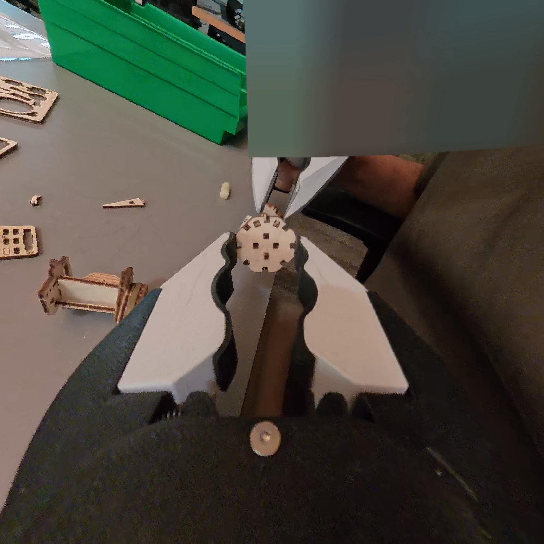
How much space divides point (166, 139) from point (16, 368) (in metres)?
0.32

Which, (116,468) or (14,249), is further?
(14,249)

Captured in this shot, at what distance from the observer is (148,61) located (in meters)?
0.34

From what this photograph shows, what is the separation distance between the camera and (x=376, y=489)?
46 mm

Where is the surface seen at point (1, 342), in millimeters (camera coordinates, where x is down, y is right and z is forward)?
(35, -135, 131)

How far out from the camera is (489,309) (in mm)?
150

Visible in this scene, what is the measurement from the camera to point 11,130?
0.23 m

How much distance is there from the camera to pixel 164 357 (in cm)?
7.0

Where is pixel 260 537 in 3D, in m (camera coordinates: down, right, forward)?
(0.040, -0.002, 0.041)

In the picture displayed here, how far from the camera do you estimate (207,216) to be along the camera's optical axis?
0.27m

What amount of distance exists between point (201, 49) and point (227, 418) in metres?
0.64

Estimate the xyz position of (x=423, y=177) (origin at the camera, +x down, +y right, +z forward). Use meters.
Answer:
(-0.123, 0.194, 0.331)

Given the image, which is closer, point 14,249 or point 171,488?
point 171,488

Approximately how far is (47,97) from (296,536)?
437 millimetres

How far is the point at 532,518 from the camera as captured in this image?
0.396ft

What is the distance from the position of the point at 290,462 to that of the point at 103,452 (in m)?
0.04

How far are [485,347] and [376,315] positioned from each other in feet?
0.37

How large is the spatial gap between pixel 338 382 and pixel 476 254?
0.16 meters

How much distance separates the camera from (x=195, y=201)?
0.28 m

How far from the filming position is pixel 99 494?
0.147ft
